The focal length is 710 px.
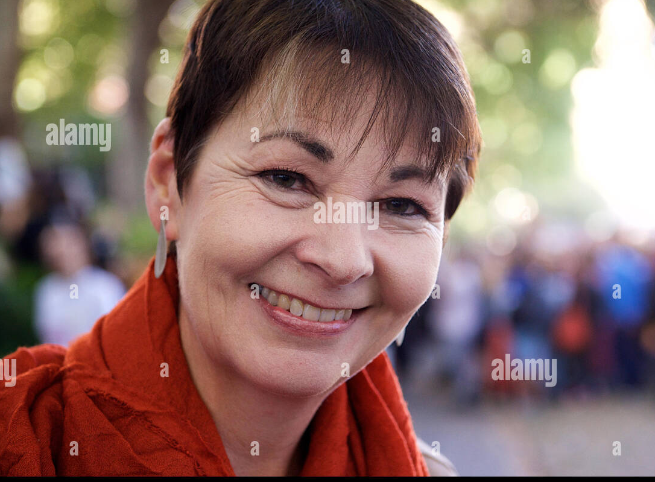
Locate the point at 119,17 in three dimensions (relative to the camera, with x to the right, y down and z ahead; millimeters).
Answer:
(-4249, -4579, 14569)

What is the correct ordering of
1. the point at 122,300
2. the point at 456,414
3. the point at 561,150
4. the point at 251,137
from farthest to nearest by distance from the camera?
the point at 561,150 → the point at 456,414 → the point at 122,300 → the point at 251,137

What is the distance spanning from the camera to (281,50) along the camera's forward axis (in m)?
1.65

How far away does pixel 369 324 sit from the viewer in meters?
1.75

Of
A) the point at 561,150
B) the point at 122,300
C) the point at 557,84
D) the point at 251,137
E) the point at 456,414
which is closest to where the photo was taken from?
the point at 251,137

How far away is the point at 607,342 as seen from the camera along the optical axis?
9718 millimetres

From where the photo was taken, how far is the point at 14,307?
17.4ft

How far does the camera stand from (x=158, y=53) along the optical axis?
12.4 meters

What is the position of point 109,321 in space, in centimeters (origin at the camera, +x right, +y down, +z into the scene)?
(-60, 22, 195)

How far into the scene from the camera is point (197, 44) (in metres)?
1.80

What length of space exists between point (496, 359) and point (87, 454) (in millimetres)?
8450

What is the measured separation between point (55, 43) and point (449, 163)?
1666cm

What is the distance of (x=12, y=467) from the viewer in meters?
1.55

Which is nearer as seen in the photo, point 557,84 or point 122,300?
point 122,300

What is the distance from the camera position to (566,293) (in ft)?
31.1

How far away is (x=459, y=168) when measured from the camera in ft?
6.09

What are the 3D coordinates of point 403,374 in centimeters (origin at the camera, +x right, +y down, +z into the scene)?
(110, 194, 1023)

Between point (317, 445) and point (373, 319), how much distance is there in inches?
19.6

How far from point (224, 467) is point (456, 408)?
8.11 metres

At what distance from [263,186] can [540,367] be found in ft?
29.6

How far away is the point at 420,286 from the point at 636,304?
29.7ft

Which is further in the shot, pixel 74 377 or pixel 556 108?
pixel 556 108

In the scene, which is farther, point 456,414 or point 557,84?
point 557,84
